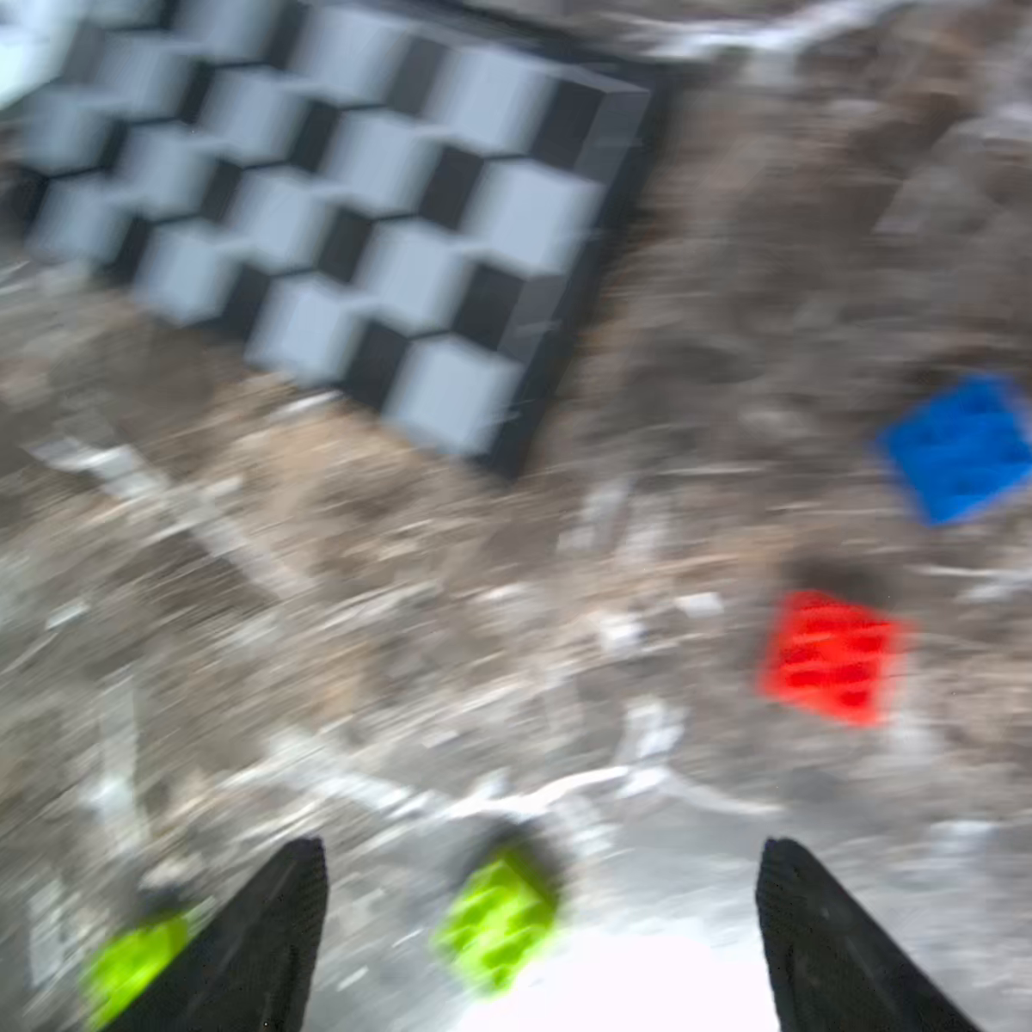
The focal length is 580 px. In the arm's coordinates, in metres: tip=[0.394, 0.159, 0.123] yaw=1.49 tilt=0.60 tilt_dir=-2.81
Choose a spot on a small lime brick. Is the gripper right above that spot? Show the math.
Small lime brick: at (496, 930)
Going straight down, the gripper lands at: (626, 706)
Error right in the picture ~ -0.042 m
Error up in the picture ~ -0.068 m
Picture right, in the arm's axes = (cos(yaw), sin(yaw)) = (cos(1.49), sin(1.49)) = (0.081, 0.997)
Picture up, in the arm's axes = (-sin(yaw), cos(yaw)) = (-0.997, 0.081)
Move = error right * picture right + error up * picture up = -0.042 * (0.081, 0.997) + (-0.068) * (-0.997, 0.081) = (0.064, -0.047) m
Target = tip + move = (0.394, 0.159) + (0.064, -0.047) = (0.458, 0.112) m
Length of the move = sqrt(0.064**2 + (-0.047)**2) = 0.079 m
Lined up (within 0.02 m)? 0.079 >= 0.02, so no
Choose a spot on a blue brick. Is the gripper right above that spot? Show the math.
Blue brick: at (961, 449)
Going straight down, the gripper lands at: (626, 706)
Error right in the picture ~ 0.101 m
Error up in the picture ~ 0.078 m
Picture right, in the arm's axes = (cos(yaw), sin(yaw)) = (cos(1.49), sin(1.49)) = (0.081, 0.997)
Picture up, in the arm's axes = (-sin(yaw), cos(yaw)) = (-0.997, 0.081)
Move = error right * picture right + error up * picture up = 0.101 * (0.081, 0.997) + 0.078 * (-0.997, 0.081) = (-0.070, 0.107) m
Target = tip + move = (0.394, 0.159) + (-0.070, 0.107) = (0.324, 0.266) m
Length of the move = sqrt((-0.070)**2 + 0.107**2) = 0.128 m
Lined up (within 0.02 m)? 0.128 >= 0.02, so no
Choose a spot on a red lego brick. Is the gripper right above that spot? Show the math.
Red lego brick: at (834, 642)
Going straight down, the gripper lands at: (626, 706)
Error right in the picture ~ 0.065 m
Error up in the picture ~ 0.024 m
Picture right, in the arm's axes = (cos(yaw), sin(yaw)) = (cos(1.49), sin(1.49)) = (0.081, 0.997)
Picture up, in the arm's axes = (-sin(yaw), cos(yaw)) = (-0.997, 0.081)
Move = error right * picture right + error up * picture up = 0.065 * (0.081, 0.997) + 0.024 * (-0.997, 0.081) = (-0.019, 0.067) m
Target = tip + move = (0.394, 0.159) + (-0.019, 0.067) = (0.375, 0.226) m
Length of the move = sqrt((-0.019)**2 + 0.067**2) = 0.070 m
Lined up (within 0.02 m)? 0.070 >= 0.02, so no
